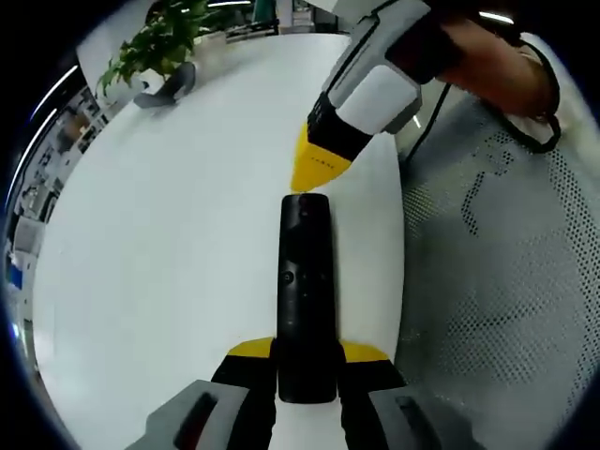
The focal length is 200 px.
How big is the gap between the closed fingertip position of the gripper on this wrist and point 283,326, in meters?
0.022

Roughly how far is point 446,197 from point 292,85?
308 mm

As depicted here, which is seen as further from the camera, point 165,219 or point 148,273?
point 165,219

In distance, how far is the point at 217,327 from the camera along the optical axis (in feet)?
0.415

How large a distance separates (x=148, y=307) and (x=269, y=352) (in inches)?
5.36

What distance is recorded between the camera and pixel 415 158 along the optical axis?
173mm

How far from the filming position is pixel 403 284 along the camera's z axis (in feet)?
0.450

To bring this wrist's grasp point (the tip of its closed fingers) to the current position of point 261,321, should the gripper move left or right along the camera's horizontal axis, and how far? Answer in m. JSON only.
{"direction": "left", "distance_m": 0.032}

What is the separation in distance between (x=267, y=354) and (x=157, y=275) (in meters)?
0.136

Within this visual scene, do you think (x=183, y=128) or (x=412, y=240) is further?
(x=183, y=128)

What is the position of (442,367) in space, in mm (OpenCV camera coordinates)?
(104, 99, 107)

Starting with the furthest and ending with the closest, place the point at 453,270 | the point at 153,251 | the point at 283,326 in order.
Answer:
the point at 153,251 → the point at 453,270 → the point at 283,326

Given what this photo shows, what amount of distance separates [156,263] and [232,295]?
92 millimetres

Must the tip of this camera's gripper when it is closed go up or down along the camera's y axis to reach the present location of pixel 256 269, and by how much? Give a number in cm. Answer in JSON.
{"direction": "up", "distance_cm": 2.9}

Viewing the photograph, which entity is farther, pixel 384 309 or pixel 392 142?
pixel 392 142

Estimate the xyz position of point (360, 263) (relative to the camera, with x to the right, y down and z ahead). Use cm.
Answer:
(3.7, 1.7, 14.4)

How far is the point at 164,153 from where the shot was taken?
21.2cm

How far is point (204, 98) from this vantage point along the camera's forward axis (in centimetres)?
27.7

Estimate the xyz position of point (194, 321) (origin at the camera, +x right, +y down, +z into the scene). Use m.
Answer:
(-0.091, 0.063, 0.128)

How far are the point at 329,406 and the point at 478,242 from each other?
0.531 ft

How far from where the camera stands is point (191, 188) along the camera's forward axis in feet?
0.587

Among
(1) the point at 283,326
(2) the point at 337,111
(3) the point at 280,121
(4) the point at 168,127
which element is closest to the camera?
(2) the point at 337,111

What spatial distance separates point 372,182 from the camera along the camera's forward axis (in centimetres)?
17.4

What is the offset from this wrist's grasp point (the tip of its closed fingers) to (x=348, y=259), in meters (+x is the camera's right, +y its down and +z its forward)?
(0.031, -0.037, 0.021)

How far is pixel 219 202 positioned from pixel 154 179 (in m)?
0.130

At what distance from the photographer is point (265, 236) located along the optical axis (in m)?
0.155

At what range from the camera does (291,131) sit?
20.9 centimetres
